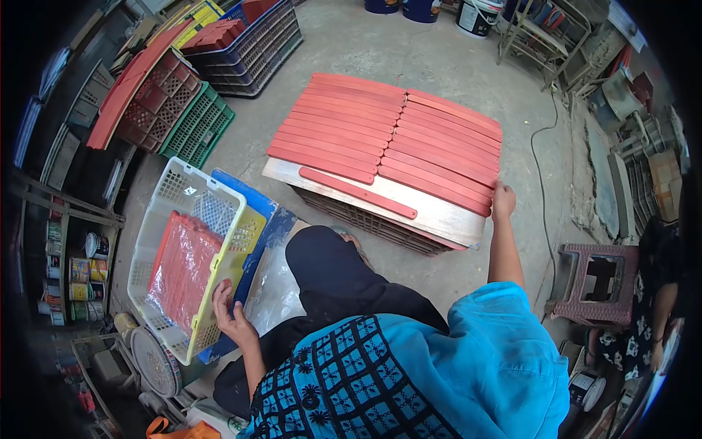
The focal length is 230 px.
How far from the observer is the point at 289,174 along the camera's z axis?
56.6 cm

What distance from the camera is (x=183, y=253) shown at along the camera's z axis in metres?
0.48

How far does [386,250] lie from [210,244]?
61.0cm

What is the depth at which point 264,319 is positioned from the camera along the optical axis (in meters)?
0.63

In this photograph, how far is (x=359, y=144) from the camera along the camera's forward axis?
1.799ft

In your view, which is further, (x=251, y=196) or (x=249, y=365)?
(x=251, y=196)

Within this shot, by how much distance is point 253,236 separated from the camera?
55.5 centimetres

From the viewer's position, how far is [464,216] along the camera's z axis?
516mm

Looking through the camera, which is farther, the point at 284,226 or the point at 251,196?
the point at 284,226

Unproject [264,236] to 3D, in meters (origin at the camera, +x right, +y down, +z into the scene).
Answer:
(-0.249, 0.033, 0.595)

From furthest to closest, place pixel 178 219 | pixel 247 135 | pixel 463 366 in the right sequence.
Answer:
pixel 247 135, pixel 178 219, pixel 463 366

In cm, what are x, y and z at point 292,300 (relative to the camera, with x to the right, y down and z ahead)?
(-20.0, 24.8, 68.7)

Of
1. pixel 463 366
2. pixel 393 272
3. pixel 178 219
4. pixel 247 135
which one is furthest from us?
pixel 247 135

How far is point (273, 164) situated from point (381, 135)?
30.1 centimetres

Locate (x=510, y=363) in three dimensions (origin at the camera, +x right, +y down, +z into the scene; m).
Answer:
(0.132, 0.117, 0.127)

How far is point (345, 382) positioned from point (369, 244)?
2.202ft

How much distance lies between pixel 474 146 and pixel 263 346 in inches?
29.96

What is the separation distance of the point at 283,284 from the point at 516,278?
2.125 ft

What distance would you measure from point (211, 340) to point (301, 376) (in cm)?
46.6

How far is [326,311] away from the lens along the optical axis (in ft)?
1.35

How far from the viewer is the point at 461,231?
50.9 cm

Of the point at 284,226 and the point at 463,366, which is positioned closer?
the point at 463,366

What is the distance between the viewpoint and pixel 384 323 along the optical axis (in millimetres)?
243
